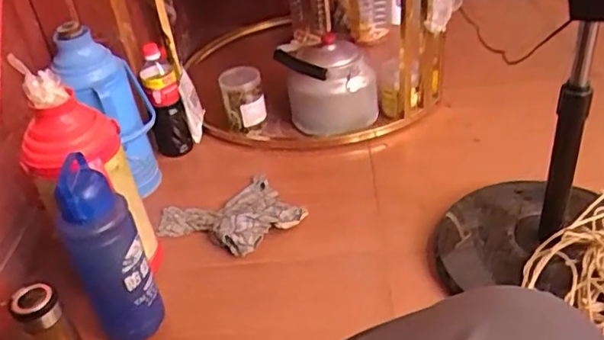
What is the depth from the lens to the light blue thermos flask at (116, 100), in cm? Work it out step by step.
Edges: (57, 26), (161, 175)
Real size across the line of sight ≈ 36.2 cm
Apparent size = √((161 − 57)² + (175 − 26)²) = 182 px
Focal length ≈ 580 px
Distance from the camera = focal length × real size / apparent size = 580 × 36.2 / 182 = 115.4 cm
